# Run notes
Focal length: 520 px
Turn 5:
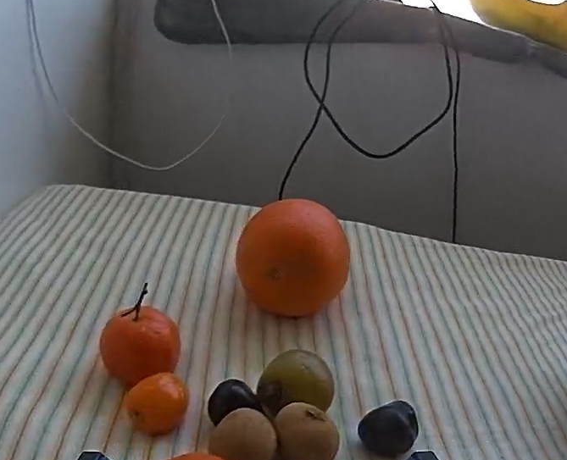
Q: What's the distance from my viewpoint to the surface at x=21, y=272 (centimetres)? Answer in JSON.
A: {"value_cm": 29.1}
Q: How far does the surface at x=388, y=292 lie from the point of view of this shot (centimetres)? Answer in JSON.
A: {"value_cm": 32.7}
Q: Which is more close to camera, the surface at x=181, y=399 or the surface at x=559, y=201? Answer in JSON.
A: {"value": "surface at x=181, y=399"}
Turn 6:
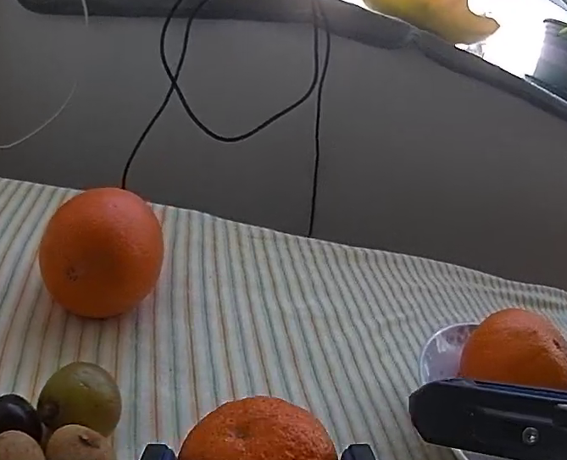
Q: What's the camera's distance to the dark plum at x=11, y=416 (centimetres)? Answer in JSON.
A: {"value_cm": 16.3}
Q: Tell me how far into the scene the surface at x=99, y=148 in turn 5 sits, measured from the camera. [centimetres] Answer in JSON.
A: {"value_cm": 55.7}
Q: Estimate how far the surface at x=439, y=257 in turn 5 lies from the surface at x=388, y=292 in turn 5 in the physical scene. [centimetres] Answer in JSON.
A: {"value_cm": 8.8}
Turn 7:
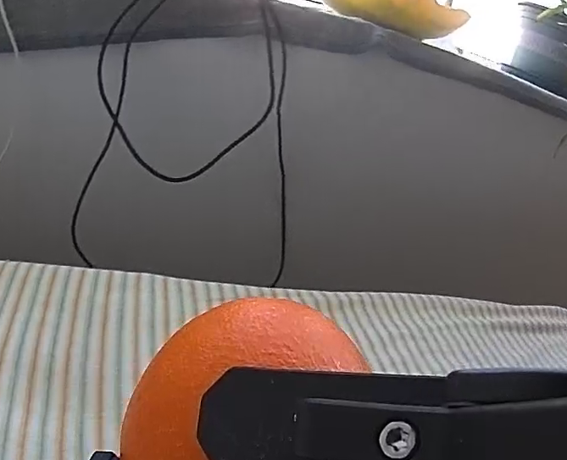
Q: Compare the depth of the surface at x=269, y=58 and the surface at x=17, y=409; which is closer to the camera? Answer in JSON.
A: {"value": "surface at x=17, y=409"}
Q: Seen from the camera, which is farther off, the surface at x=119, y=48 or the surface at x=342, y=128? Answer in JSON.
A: {"value": "surface at x=342, y=128"}
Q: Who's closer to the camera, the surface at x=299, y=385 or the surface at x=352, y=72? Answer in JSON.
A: {"value": "surface at x=299, y=385"}
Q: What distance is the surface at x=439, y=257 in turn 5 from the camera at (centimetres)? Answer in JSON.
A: {"value_cm": 39.4}
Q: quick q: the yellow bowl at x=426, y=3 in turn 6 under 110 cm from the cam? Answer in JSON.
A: {"value": true}
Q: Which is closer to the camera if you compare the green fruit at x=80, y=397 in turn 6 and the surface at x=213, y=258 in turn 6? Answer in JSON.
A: {"value": "green fruit at x=80, y=397 in turn 6"}
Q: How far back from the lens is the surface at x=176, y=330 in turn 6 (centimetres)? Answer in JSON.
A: {"value_cm": 26.3}
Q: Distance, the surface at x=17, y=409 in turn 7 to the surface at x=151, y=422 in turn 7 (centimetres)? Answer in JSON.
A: {"value_cm": 16.3}
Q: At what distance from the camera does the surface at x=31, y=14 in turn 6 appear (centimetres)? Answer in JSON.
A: {"value_cm": 46.5}
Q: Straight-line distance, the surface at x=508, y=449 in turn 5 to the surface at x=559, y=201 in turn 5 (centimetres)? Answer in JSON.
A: {"value_cm": 48.1}
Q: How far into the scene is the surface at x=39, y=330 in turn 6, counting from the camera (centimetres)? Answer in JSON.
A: {"value_cm": 23.2}
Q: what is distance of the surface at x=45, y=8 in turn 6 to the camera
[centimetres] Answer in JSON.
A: {"value_cm": 46.3}
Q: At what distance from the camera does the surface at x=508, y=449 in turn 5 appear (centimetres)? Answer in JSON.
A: {"value_cm": 21.5}
